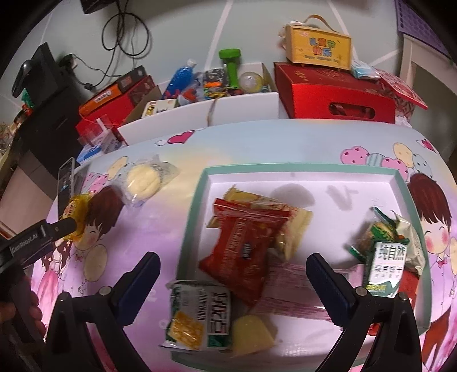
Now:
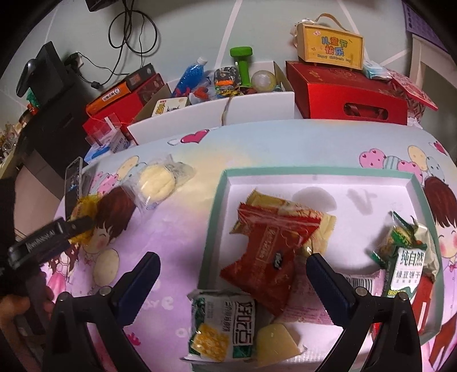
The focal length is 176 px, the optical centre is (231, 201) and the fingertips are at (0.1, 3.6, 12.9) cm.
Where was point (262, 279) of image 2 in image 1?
[234, 269]
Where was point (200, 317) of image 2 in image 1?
[176, 305]
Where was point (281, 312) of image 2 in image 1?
[255, 303]
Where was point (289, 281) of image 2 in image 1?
[261, 272]
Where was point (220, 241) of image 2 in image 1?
[200, 235]
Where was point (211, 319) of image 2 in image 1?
[186, 307]
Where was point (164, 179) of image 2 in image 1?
[150, 178]
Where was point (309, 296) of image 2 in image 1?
[282, 288]
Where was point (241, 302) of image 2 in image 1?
[216, 292]
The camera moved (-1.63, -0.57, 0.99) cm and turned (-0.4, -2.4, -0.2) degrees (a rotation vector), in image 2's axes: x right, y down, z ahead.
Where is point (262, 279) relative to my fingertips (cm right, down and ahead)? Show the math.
Match in image 1: (234, 269)
Lens distortion: too large to triangulate
Depth by eye ≈ 11.8 cm
Right of the camera ≈ 2.2 cm
Down from the camera ≈ 5.6 cm
Offset = (right, down, depth) - fingertips = (2.2, 5.6, 11.8) - (0.1, 3.6, 12.9) = (2.1, 2.0, -1.1) cm
Would closing now pinch that exact spot? maybe
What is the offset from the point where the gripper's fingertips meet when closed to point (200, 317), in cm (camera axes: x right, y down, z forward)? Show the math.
Match in image 1: (176, 305)
Lens distortion: too large to triangulate
Depth by eye ≈ 11.5 cm
Right of the camera ≈ -2.5 cm
Down from the camera ≈ 9.1 cm
Offset = (right, down, depth) - fingertips = (-2.5, 9.1, 11.5) - (0.1, 3.6, 12.9) = (-2.6, 5.5, -1.4) cm
Would closing now pinch that exact spot? no
